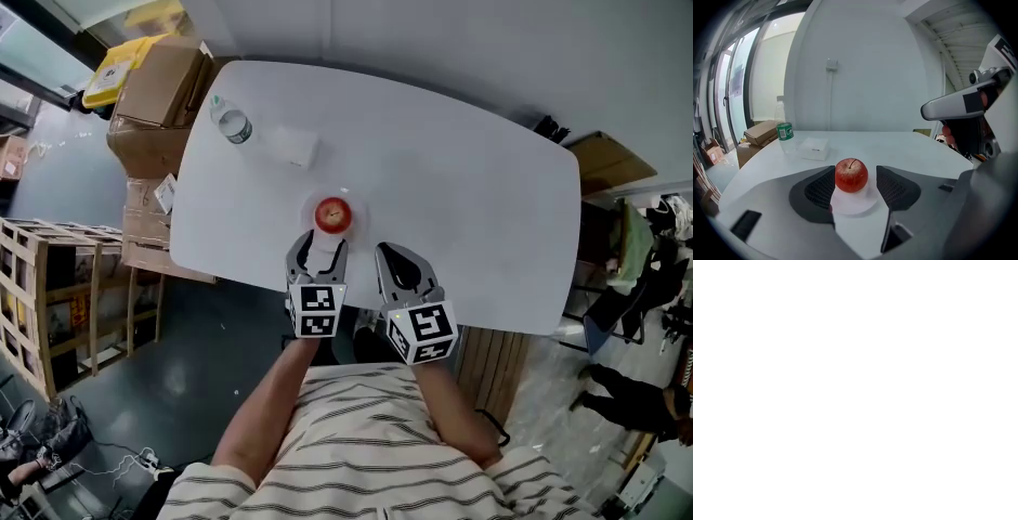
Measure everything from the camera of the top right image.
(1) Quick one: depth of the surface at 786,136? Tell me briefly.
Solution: 23.2 centimetres, roughly.
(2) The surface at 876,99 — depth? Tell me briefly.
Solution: Looks like 63.9 centimetres.
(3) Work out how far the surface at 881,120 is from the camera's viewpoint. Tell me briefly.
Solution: Depth: 70.9 centimetres.
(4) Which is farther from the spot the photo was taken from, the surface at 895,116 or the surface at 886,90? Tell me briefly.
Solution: the surface at 895,116
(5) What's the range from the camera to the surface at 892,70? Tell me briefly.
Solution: I'd estimate 59.1 centimetres.
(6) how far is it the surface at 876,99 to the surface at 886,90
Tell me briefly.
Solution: It's about 13.7 centimetres.
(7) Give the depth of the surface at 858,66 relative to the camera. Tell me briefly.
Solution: I'd say 51.6 centimetres.
